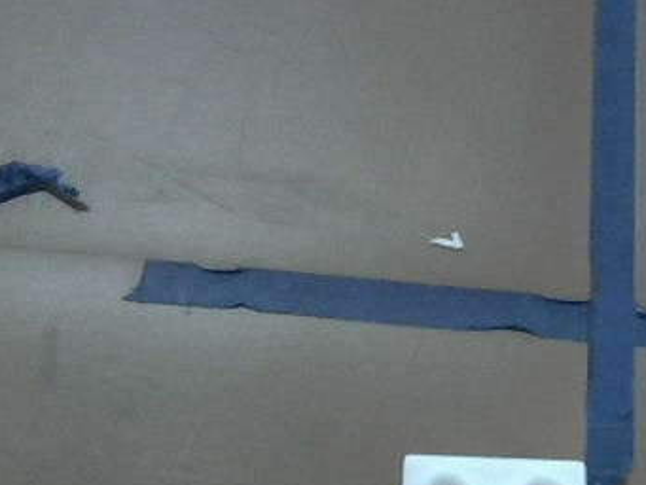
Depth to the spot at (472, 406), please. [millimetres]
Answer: 180 millimetres
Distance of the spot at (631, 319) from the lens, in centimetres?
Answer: 18.4 centimetres
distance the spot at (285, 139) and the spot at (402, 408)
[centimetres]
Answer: 7.1 centimetres
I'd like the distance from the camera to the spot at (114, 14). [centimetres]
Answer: 23.2 centimetres
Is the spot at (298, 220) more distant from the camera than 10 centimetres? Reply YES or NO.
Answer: YES
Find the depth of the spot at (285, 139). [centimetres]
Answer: 21.2 centimetres
